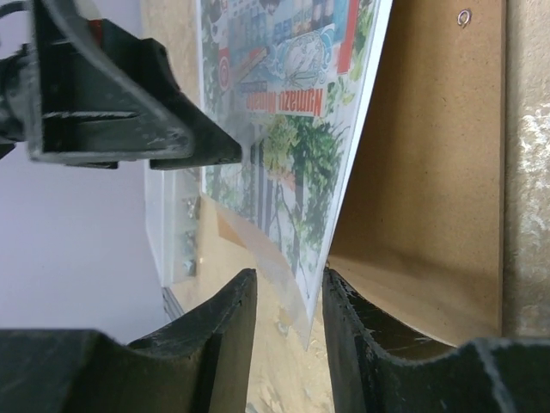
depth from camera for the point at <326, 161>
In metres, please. 0.176 m.
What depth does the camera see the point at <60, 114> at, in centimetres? 20.5 cm.
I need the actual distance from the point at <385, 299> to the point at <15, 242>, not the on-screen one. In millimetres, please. 729 mm.
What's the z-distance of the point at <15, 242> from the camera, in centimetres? 68.5 cm.
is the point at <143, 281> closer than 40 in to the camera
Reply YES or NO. YES.
